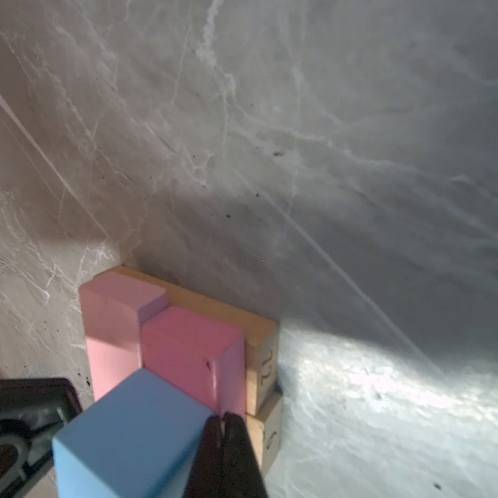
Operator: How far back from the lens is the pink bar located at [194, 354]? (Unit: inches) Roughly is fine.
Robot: Around 4 in
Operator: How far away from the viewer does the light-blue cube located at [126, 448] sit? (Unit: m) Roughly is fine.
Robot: Around 0.09 m
